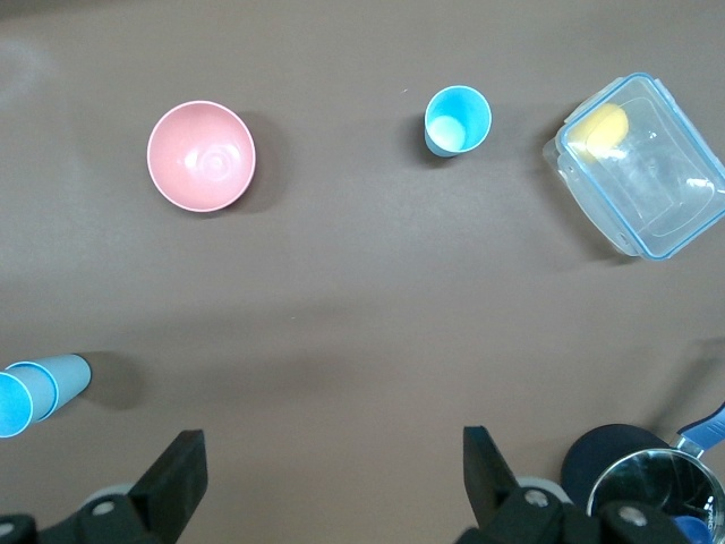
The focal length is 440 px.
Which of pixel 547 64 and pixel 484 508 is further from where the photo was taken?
pixel 547 64

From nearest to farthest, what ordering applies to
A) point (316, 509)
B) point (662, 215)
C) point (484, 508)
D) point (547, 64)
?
point (484, 508) < point (662, 215) < point (547, 64) < point (316, 509)

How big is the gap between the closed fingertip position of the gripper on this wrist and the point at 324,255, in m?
0.44

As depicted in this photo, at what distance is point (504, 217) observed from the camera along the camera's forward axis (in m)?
0.59

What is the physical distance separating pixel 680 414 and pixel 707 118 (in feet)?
1.33

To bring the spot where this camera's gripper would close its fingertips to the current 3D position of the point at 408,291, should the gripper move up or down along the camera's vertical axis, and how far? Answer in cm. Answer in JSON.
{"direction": "up", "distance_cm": 3.5}

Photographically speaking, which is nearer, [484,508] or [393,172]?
[484,508]

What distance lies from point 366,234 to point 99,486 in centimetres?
52.7

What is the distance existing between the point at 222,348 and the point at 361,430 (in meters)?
0.23

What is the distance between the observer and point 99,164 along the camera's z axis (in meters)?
0.59

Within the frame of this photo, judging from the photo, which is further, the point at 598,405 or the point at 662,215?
the point at 598,405

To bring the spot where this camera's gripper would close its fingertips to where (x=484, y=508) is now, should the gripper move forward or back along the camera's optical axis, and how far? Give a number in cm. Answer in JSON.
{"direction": "back", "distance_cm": 4.2}

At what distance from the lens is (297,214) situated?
1.947ft

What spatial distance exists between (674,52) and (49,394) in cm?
89.9

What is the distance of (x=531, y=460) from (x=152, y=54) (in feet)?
2.50

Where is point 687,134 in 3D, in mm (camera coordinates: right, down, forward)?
(385, -167, 520)

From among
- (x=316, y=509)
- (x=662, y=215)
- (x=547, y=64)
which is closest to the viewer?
(x=662, y=215)

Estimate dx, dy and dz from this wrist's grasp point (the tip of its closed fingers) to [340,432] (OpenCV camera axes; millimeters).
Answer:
(-24, 163, 450)

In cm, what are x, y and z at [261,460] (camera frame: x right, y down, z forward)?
(-14.8, 26.5, 61.8)

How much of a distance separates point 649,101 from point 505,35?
197mm

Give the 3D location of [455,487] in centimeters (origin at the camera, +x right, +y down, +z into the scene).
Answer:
(12.9, 30.4, 61.9)

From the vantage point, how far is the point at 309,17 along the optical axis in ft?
1.89

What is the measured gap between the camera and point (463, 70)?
578mm

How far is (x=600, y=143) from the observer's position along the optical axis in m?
0.53

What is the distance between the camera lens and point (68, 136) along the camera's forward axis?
58.9 cm

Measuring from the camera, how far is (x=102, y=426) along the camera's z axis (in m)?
0.62

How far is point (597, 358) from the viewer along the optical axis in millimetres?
604
